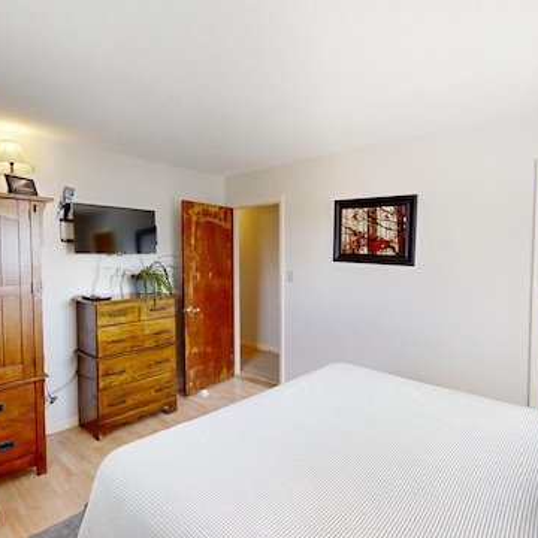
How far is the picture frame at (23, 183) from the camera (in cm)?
239.3
